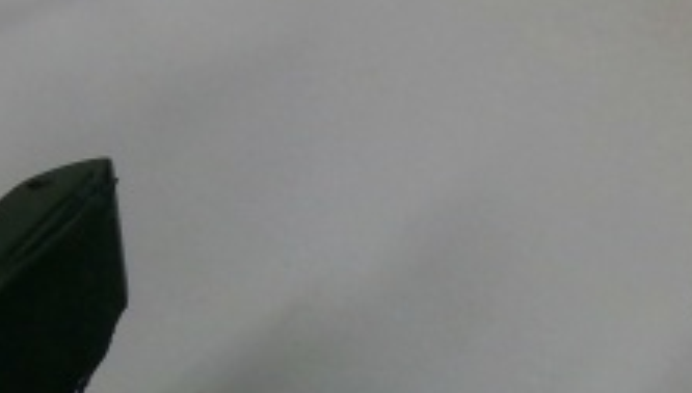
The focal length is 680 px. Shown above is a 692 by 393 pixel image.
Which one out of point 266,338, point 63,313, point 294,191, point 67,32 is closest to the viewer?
point 63,313

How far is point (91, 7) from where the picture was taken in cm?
19.4

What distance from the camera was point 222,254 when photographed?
6.05 inches

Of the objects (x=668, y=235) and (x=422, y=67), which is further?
(x=422, y=67)

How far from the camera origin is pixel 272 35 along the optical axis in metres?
0.194

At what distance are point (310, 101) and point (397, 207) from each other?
4.0 centimetres

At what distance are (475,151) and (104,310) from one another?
4.43 inches

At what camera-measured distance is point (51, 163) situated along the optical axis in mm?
162

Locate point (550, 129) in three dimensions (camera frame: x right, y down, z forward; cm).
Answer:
(5.6, -1.8, 18.4)

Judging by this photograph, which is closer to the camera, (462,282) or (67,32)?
(462,282)

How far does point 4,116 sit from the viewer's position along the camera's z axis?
0.554 feet

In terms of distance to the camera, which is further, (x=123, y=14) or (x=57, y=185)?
(x=123, y=14)

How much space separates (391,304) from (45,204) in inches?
3.42

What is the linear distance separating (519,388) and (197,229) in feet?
0.256

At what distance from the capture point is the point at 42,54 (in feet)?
0.597

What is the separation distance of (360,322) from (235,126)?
0.061 meters

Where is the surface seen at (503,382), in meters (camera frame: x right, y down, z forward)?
(0.033, 0.038, 0.143)

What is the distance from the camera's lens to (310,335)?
0.476ft

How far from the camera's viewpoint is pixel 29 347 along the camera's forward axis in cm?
7.2

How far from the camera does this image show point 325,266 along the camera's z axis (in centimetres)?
15.4

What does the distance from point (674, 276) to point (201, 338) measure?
11.0cm

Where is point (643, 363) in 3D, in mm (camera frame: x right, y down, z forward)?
(64, 36, 149)

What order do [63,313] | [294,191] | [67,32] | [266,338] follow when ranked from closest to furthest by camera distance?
1. [63,313]
2. [266,338]
3. [294,191]
4. [67,32]
